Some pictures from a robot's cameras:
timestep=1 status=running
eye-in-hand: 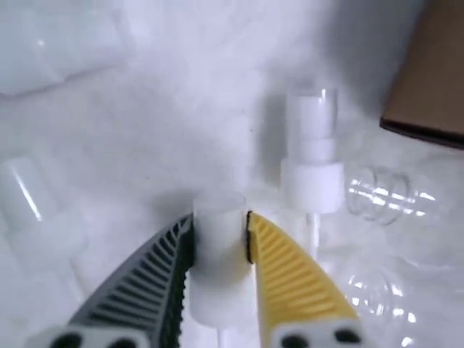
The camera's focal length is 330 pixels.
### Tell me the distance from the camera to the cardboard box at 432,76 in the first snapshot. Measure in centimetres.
~12.7 centimetres

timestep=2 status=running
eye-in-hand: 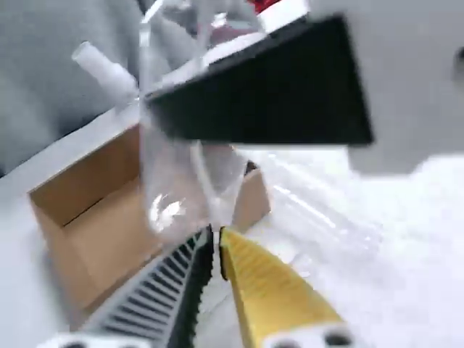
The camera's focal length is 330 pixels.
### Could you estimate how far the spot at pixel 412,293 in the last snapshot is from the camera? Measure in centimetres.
~20.1 centimetres

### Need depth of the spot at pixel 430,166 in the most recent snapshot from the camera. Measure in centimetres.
~25.4 centimetres

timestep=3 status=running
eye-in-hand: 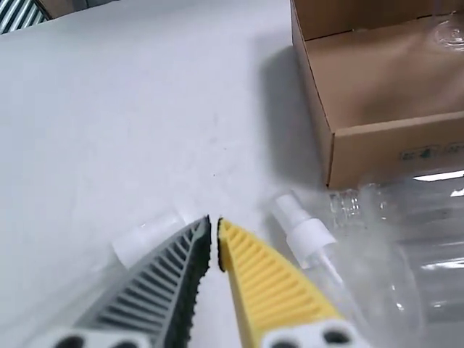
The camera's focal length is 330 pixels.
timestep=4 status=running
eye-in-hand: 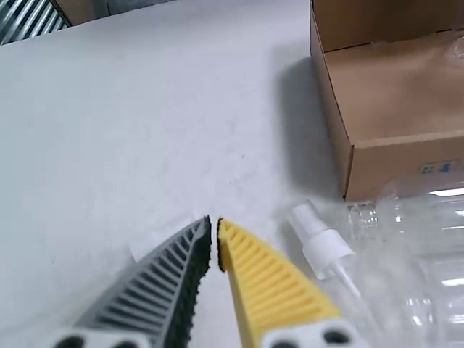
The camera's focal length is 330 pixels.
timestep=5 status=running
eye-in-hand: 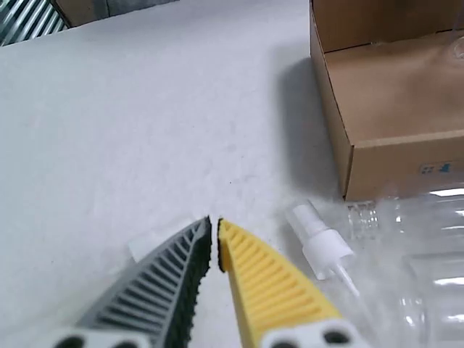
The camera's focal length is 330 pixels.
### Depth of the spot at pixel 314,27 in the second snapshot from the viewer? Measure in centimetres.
~5.8 centimetres

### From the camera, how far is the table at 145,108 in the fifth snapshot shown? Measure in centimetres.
~27.0 centimetres

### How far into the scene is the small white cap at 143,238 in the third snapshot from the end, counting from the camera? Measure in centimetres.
~19.3 centimetres

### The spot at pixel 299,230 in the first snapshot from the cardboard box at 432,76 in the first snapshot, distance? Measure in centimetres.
~8.6 centimetres

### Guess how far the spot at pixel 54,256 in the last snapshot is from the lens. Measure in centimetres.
~21.1 centimetres

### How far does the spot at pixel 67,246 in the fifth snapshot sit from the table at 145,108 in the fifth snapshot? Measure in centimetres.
~12.0 centimetres

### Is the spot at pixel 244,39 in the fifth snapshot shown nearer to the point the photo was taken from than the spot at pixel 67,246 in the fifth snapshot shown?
no

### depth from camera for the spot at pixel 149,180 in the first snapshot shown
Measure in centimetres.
~14.9 centimetres

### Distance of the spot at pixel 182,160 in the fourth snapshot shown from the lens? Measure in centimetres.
~23.4 centimetres

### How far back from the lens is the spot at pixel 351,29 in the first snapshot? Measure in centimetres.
~14.3 centimetres

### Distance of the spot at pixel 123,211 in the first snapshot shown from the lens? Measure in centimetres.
~15.3 centimetres

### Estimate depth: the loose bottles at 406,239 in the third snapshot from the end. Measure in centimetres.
~16.5 centimetres

